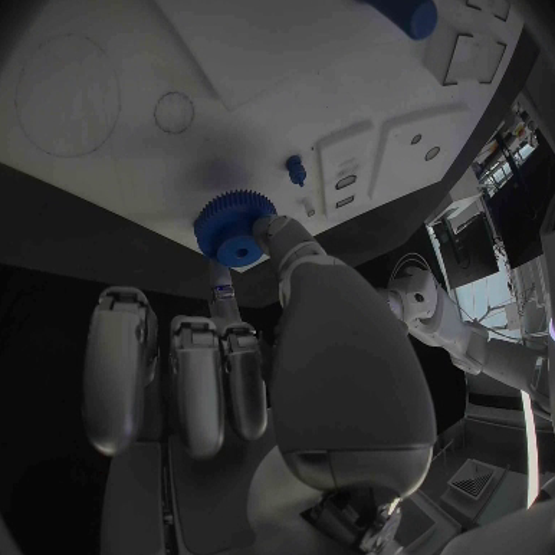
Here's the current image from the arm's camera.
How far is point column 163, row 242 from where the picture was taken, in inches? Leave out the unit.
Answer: 7.3
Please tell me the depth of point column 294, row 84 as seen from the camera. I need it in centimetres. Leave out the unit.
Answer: 9.8
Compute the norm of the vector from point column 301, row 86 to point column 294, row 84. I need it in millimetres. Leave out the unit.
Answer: 6
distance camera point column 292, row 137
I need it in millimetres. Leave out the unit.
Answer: 136
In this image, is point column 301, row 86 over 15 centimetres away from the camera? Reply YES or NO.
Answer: NO
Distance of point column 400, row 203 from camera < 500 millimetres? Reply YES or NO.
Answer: YES
